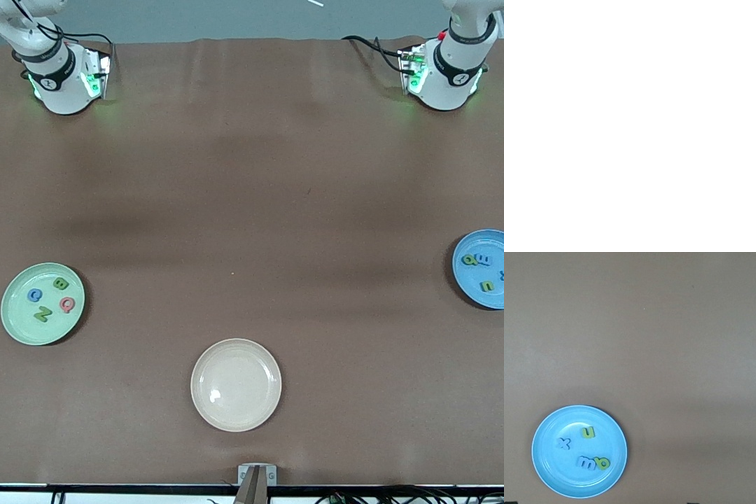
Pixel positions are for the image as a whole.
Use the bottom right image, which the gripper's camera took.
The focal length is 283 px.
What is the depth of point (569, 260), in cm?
57.3
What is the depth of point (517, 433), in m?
0.611
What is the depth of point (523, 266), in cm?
57.3
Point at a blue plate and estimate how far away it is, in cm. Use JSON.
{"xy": [551, 462], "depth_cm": 61.1}
